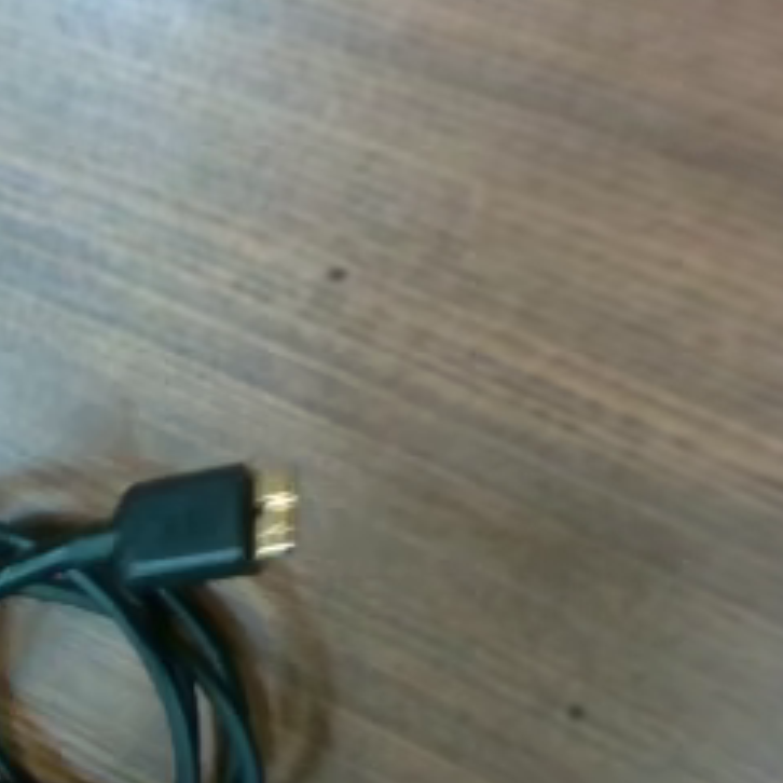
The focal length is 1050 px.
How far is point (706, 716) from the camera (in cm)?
21.3
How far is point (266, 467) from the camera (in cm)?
23.0
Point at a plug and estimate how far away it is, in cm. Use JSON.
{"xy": [198, 522], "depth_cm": 22.8}
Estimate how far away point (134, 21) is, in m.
0.206
